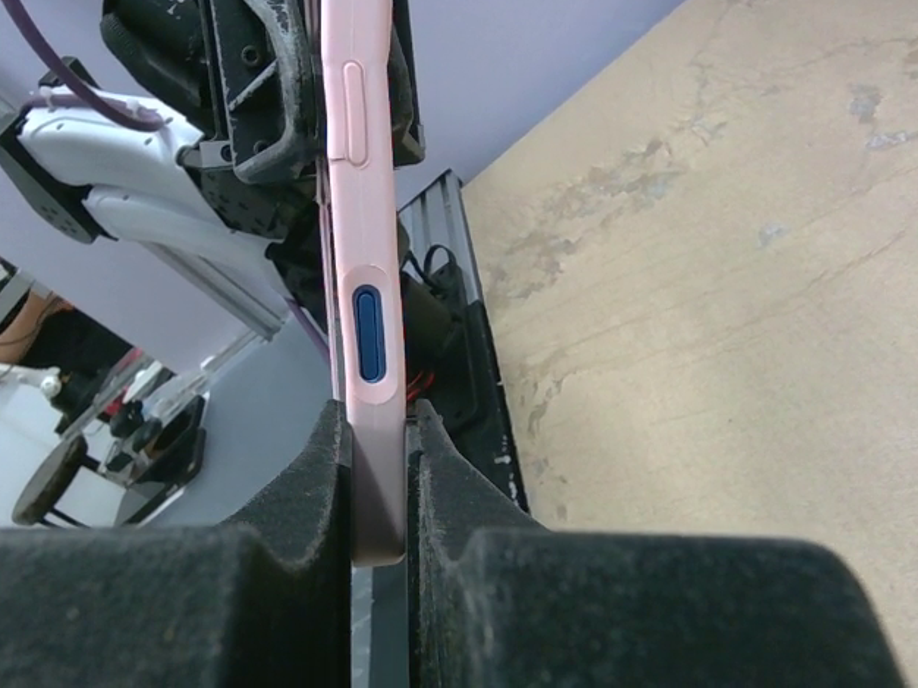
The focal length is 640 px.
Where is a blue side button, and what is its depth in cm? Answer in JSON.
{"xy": [370, 329], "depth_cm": 11.8}
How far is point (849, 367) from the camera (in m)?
0.267
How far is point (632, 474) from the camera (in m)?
0.315
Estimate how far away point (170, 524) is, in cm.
68.5
